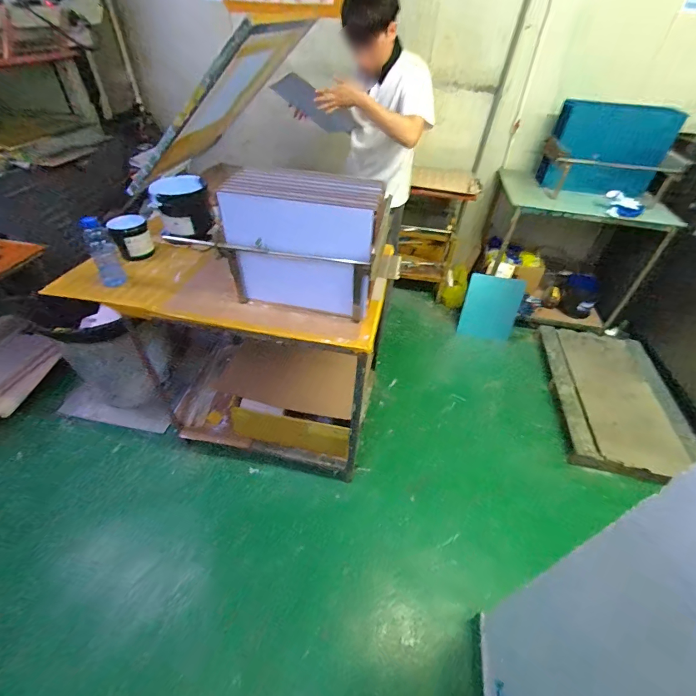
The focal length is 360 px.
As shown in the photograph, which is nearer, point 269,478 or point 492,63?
point 269,478

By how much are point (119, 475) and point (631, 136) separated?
294.2cm

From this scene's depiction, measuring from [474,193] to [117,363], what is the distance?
208.5 centimetres

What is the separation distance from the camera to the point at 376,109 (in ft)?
4.496

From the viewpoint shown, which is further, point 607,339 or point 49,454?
point 607,339

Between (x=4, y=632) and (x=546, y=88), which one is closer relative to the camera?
(x=4, y=632)

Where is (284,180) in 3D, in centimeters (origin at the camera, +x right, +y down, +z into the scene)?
(-18.3, -48.2, 104.2)

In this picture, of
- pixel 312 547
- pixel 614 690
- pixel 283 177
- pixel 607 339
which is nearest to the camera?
pixel 614 690

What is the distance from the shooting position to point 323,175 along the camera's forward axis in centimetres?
109.8

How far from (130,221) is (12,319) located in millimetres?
845

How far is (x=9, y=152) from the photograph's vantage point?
1637mm

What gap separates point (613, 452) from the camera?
5.486ft

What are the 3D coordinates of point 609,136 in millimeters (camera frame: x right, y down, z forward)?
(1355, -1098, 1880)

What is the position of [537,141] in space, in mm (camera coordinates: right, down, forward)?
(1204, -1311, 2308)

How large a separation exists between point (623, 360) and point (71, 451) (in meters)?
2.904

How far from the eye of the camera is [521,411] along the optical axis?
1938 millimetres

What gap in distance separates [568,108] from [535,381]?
1470mm

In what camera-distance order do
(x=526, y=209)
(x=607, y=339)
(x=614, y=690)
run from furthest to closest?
(x=607, y=339)
(x=526, y=209)
(x=614, y=690)

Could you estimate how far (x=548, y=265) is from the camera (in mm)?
2366

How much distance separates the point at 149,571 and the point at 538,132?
3.048 metres

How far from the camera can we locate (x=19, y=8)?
1.580 meters

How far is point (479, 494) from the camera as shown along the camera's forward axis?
61.46 inches

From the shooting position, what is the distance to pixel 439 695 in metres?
1.114
